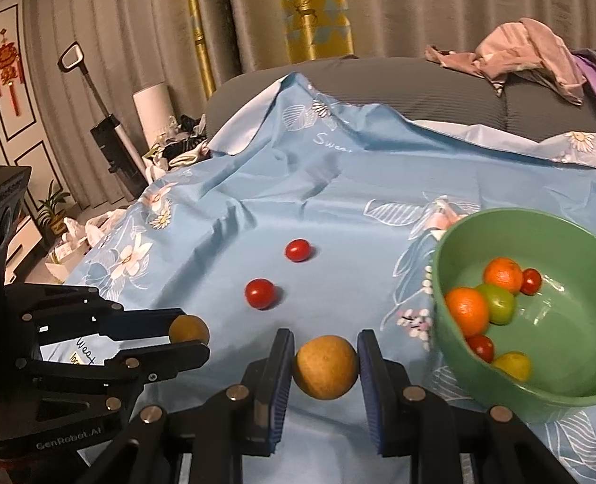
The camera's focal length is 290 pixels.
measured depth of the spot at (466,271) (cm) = 24.5
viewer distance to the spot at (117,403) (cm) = 8.8
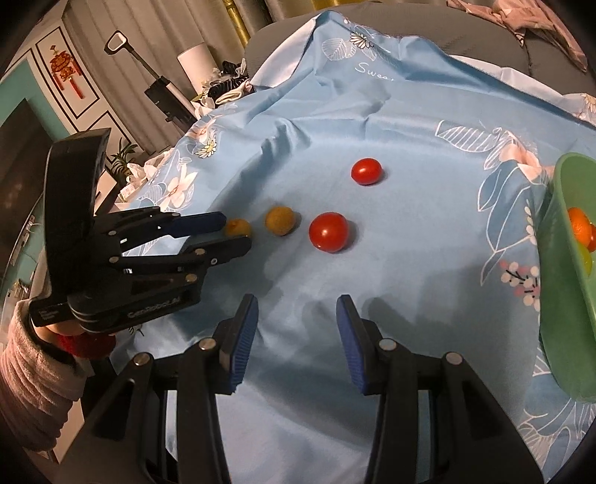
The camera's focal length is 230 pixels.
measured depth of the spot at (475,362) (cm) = 9.1
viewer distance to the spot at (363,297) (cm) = 15.1
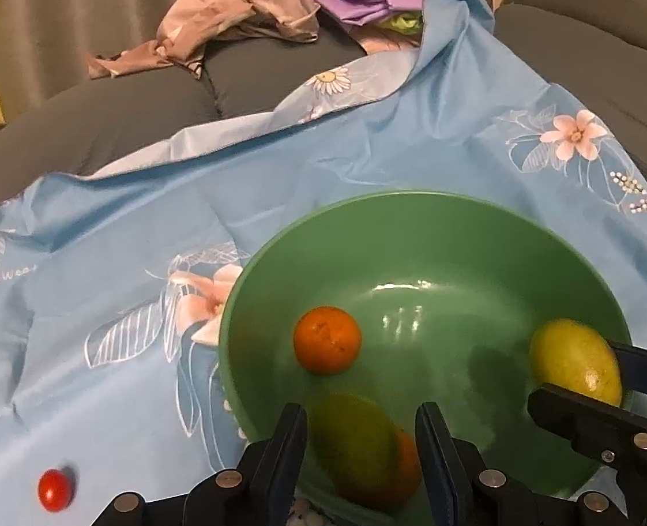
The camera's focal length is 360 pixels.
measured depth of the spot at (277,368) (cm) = 20.0
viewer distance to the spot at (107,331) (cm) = 22.3
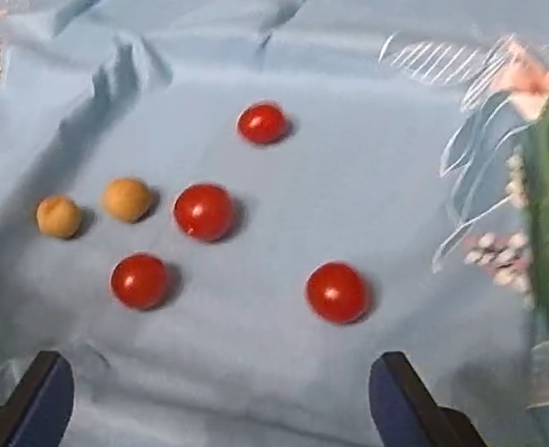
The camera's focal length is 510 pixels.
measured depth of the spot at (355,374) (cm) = 20.8
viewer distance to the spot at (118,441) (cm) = 19.3
